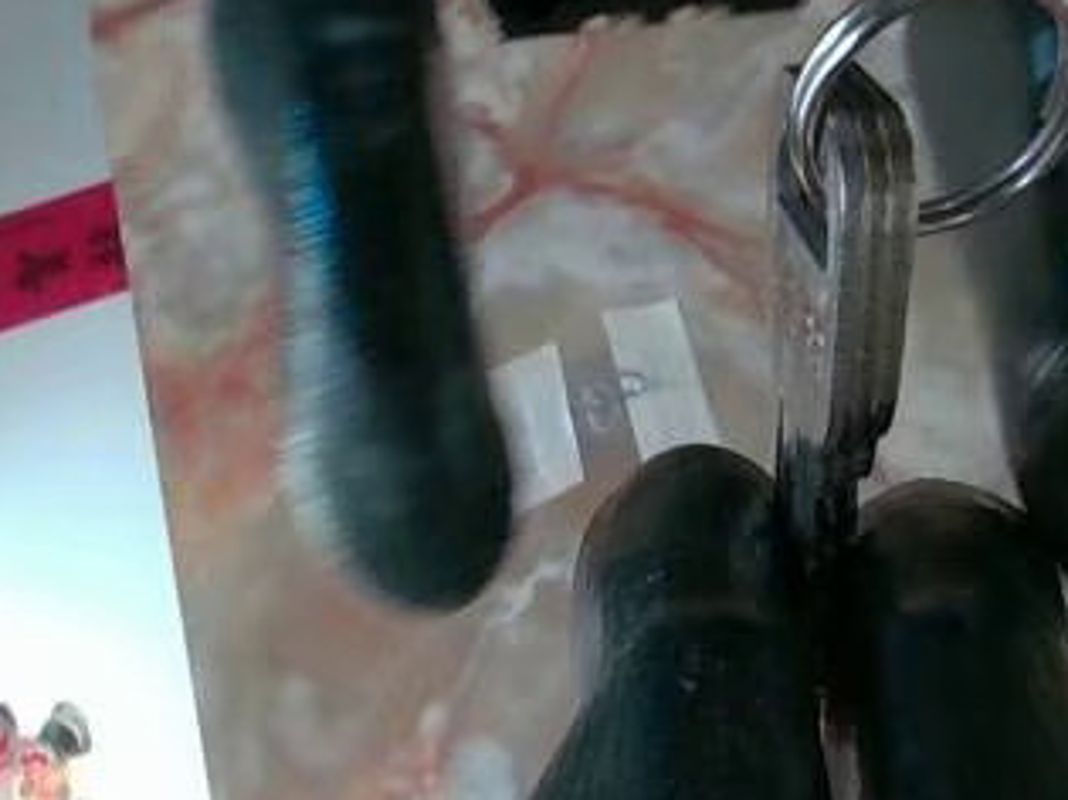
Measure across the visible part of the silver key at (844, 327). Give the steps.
Real size: about 3.1 cm
Opposite edges: (844, 72), (844, 544)
Apparent size = 544 - 72 = 472 px
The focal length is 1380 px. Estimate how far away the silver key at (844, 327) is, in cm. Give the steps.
Distance = focal length * real size / apparent size = 1380 * 3.1 / 472 = 9.1 cm
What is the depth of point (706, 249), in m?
0.62
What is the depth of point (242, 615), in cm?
61.5
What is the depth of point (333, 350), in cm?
10.0
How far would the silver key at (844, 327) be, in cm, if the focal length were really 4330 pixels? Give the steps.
Distance = focal length * real size / apparent size = 4330 * 3.1 / 472 = 28.4 cm
